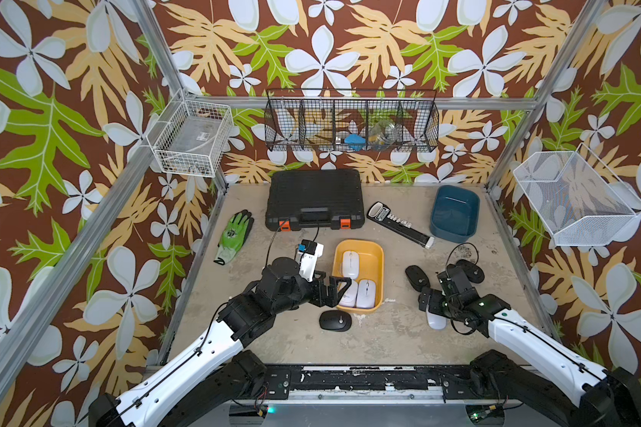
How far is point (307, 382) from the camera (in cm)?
76.5
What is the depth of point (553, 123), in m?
0.904
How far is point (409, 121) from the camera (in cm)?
99.0
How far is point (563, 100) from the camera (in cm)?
86.7
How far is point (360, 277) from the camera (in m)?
0.945
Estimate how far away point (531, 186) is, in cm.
101.6
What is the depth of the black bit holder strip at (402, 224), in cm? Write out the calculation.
Opposite edges: (370, 208), (434, 240)
Actual size ≈ 27.2 cm
Size in the image = √((434 - 370)² + (240 - 208)²) = 72 px
Focal length ≈ 280 px
Distance from the camera = focal length · actual size / size in the image = 280 · 27.2 / 72 = 105.8 cm
